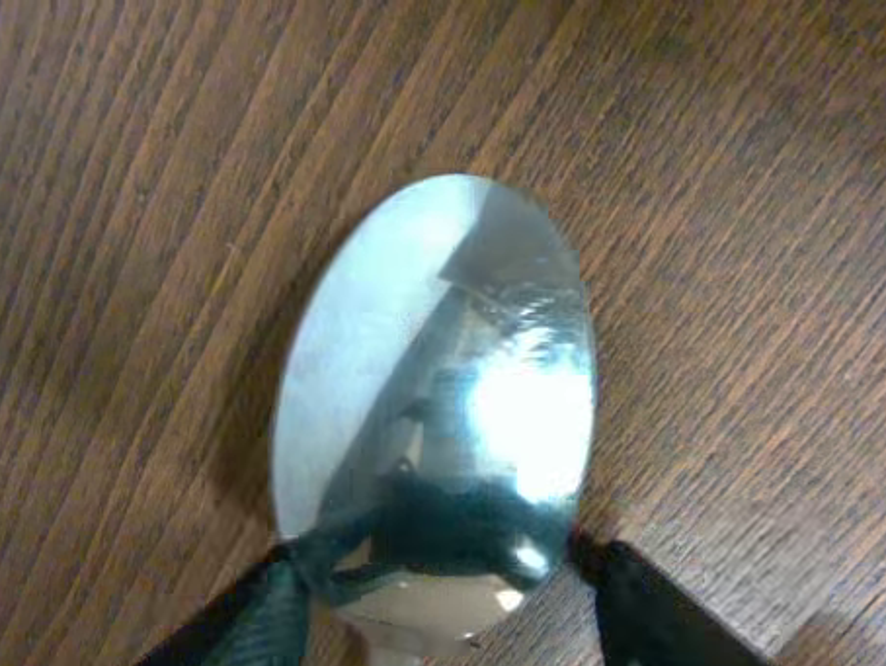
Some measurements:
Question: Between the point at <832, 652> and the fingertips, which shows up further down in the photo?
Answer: The point at <832, 652>.

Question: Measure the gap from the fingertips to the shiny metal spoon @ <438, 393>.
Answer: ~1.2 inches.

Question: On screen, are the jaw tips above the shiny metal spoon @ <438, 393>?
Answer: No.

